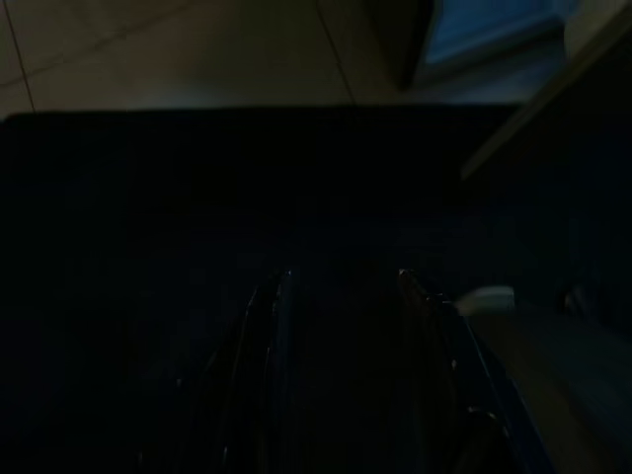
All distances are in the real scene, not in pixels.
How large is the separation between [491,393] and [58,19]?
113.0 centimetres

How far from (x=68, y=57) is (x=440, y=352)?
1056mm

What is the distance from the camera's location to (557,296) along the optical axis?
62.7 cm

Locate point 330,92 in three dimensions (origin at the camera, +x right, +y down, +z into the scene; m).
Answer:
(0.028, -0.278, 0.755)

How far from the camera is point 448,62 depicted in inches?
26.49

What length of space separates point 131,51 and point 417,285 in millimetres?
965

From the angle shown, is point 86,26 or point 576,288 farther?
point 86,26

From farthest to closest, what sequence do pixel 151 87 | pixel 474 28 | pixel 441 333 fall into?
pixel 151 87
pixel 474 28
pixel 441 333

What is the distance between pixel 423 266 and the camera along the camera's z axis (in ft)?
2.153

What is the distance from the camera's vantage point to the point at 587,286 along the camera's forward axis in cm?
62.4

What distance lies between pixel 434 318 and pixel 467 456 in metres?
0.026

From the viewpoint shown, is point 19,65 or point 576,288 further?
point 19,65

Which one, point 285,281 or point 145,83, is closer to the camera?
point 285,281

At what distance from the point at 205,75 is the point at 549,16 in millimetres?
639

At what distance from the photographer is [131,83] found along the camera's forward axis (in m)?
0.845

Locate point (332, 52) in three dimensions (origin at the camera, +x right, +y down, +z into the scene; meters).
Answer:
(0.033, -0.361, 0.769)

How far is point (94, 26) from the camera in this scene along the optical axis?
87.1cm

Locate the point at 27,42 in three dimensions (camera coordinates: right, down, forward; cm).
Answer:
(-63.9, -43.2, 86.9)

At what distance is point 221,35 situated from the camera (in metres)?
0.834

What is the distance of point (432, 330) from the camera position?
82 mm

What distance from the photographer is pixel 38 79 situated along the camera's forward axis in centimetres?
85.3

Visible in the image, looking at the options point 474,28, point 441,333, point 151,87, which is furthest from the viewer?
point 151,87

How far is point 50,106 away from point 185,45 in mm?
316
